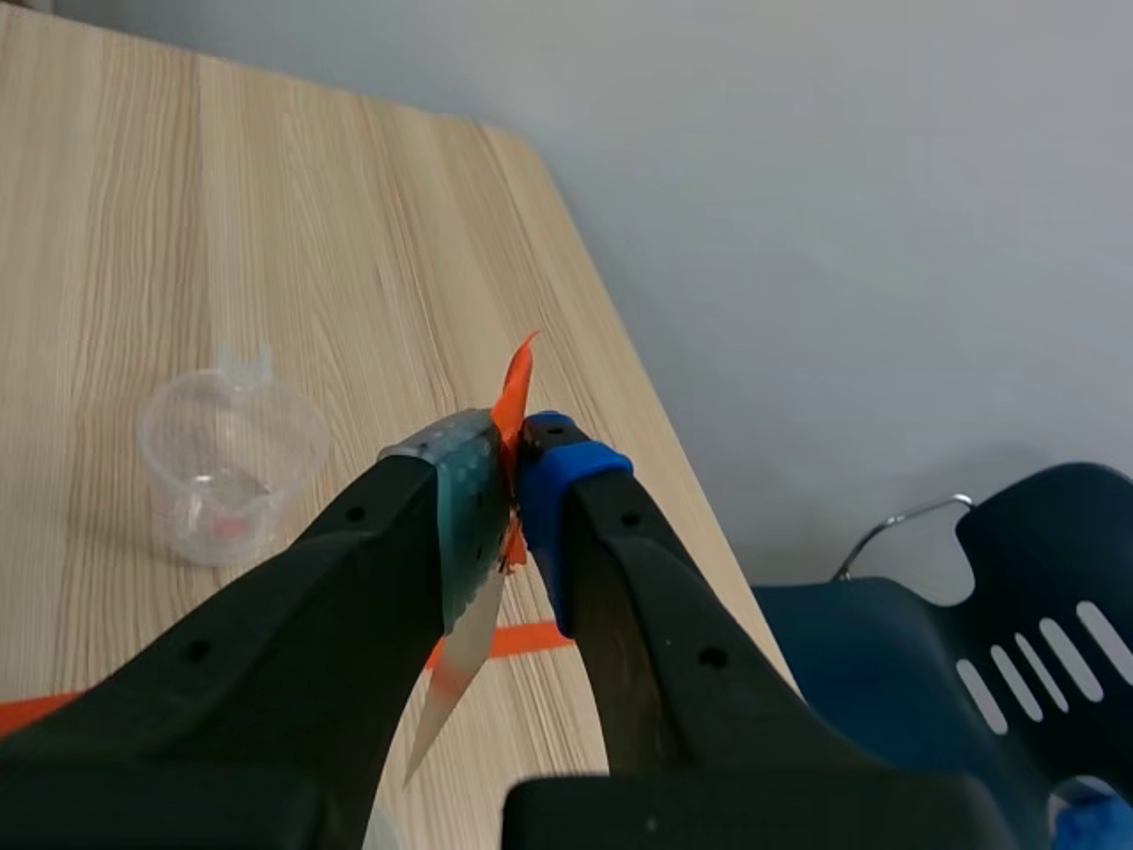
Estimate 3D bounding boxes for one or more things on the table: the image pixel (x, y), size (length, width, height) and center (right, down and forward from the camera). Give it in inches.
clear plastic cup: [225, 448], [4.7, 3.7, 3.4], [-8.0, 0.9, 16.1] in

